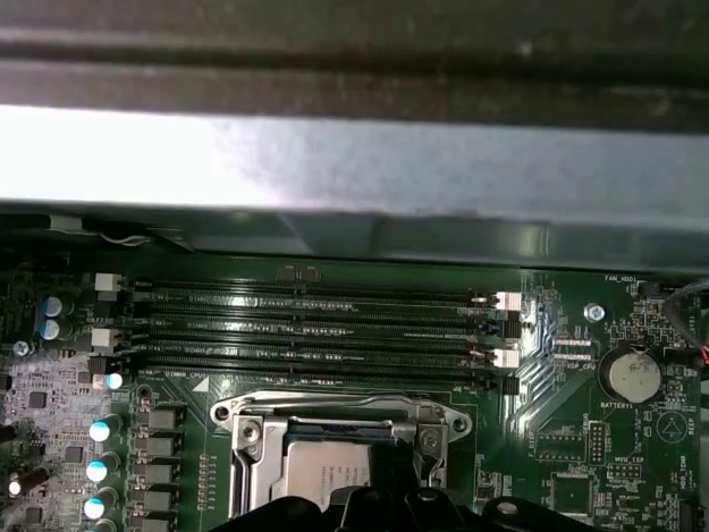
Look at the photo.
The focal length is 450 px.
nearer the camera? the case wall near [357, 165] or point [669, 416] The case wall near [357, 165]
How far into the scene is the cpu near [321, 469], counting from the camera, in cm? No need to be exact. Around 17 cm
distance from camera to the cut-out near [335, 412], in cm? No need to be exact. Around 17 cm
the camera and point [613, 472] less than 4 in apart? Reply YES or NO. NO
